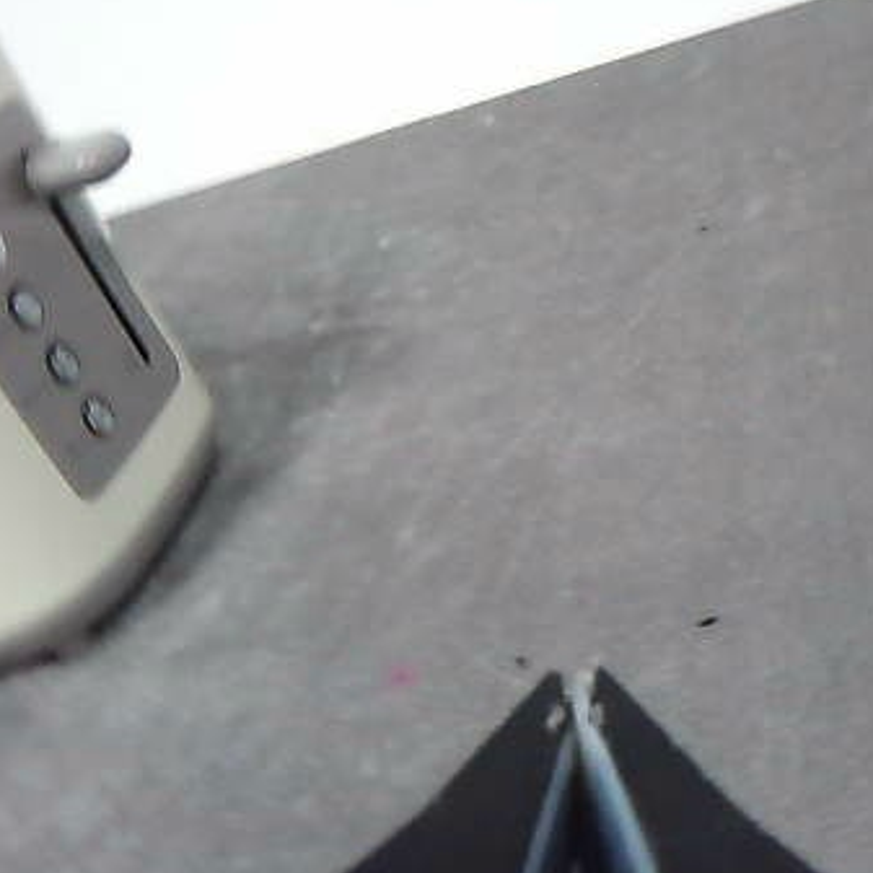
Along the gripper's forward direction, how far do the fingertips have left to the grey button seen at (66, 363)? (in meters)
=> Something like 0.258 meters.
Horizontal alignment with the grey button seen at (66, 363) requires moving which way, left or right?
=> It's left for the grey button seen at (66, 363).
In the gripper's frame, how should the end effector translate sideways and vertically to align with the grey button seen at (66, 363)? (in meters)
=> It's 0.164 meters to the left and 0.030 meters down.
